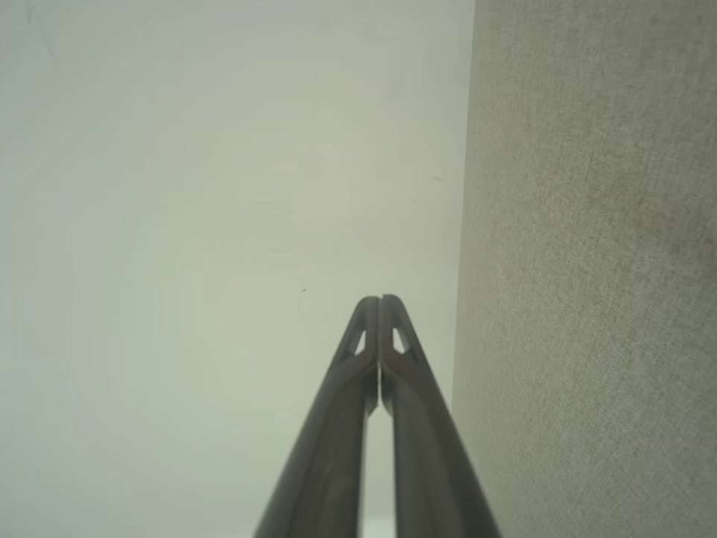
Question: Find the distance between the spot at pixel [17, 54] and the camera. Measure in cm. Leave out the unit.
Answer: 41.1

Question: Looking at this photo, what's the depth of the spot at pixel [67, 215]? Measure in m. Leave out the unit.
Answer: 0.462

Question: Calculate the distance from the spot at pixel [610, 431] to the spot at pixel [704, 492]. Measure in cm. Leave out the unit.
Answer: 4.9

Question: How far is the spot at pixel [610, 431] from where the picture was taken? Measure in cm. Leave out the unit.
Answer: 16.1

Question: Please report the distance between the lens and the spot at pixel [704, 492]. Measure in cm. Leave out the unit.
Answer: 11.2

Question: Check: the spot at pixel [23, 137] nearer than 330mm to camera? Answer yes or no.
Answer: No

